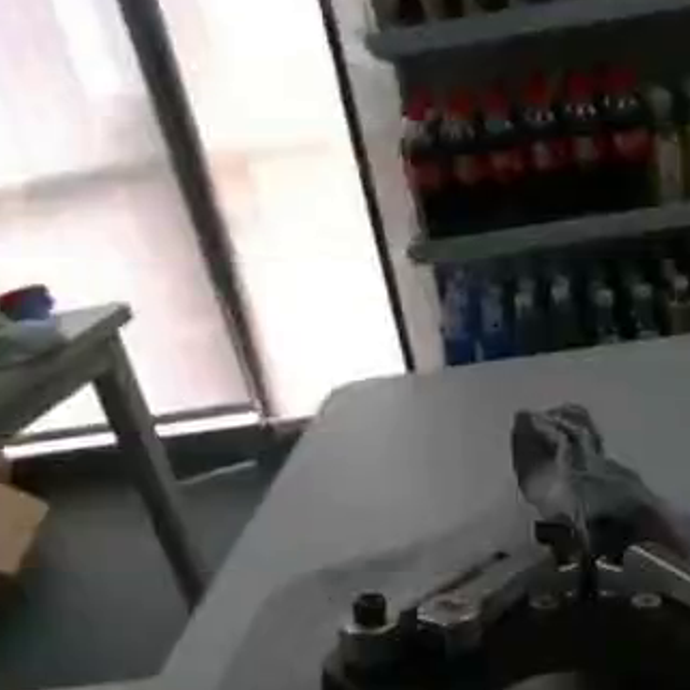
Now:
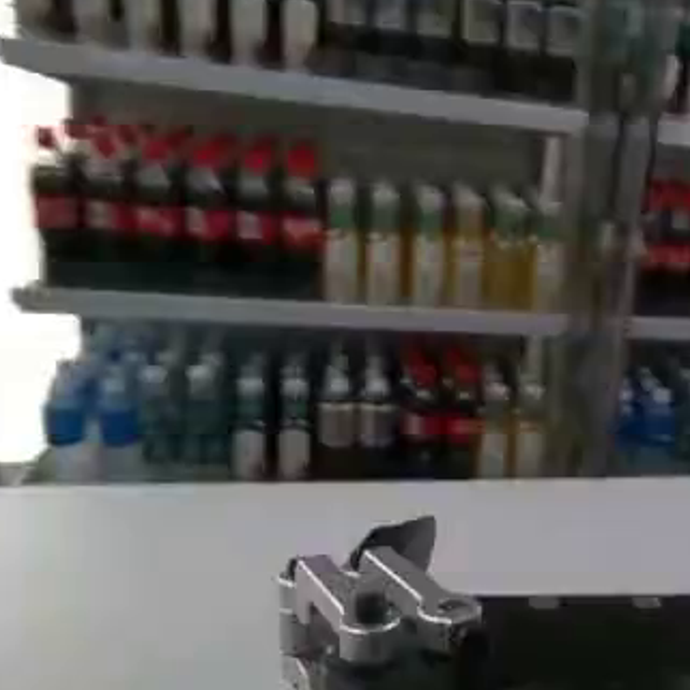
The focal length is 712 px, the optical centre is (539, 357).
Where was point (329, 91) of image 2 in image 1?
[639, 0]
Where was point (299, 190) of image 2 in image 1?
[623, 104]
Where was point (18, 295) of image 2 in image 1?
[411, 251]
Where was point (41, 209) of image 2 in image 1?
[412, 175]
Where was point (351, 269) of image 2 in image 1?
[679, 169]
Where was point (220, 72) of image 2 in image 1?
[542, 10]
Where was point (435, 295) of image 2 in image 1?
out of view
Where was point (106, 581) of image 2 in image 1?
out of view
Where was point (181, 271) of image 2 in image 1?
[532, 204]
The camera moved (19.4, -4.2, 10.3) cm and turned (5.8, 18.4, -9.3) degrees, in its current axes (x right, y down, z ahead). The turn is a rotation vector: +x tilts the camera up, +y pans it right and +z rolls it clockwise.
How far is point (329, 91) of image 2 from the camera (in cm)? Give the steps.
Same point in image 1: (639, 0)
Lens distortion: small
With the camera's turn undone = (639, 0) rotated by (-5.8, -18.4, 9.3) degrees = (458, 89)
Parallax in x = 458 − 329 = 129 px
Pixels from centre = 458 − 539 = -81 px
Depth = (focal length × move right − pixels from centre × move ahead) / parallax = (712 × 19.4 − (-81) × 10.3) / 129 = (13812.8 − (-834.3)) / 129 = 14647.1 / 129 = 113.5 cm
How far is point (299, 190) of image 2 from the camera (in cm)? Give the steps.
Same point in image 1: (623, 104)
Lens distortion: small
With the camera's turn undone = (623, 104) rotated by (-5.8, -18.4, 9.3) degrees = (427, 180)
Parallax in x = 427 − 299 = 128 px
Pixels from centre = 427 − 539 = -112 px
Depth = (focal length × move right − pixels from centre × move ahead) / parallax = (712 × 19.4 − (-112) × 10.3) / 128 = (13812.8 − (-1153.6)) / 128 = 14966.4 / 128 = 116.9 cm
